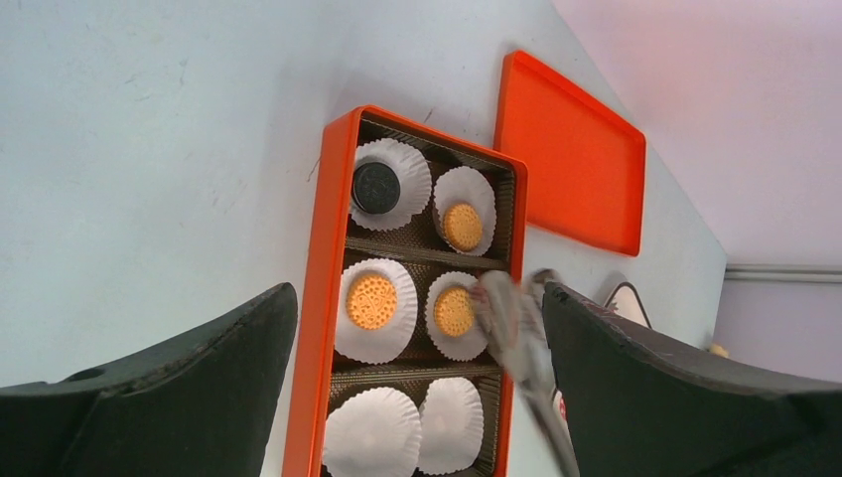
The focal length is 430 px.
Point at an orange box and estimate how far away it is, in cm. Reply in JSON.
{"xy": [343, 242], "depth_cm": 31.0}
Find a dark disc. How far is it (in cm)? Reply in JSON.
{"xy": [375, 188], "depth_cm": 37.7}
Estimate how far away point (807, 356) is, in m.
0.779
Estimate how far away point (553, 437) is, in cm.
53.7
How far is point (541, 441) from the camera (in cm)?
52.8
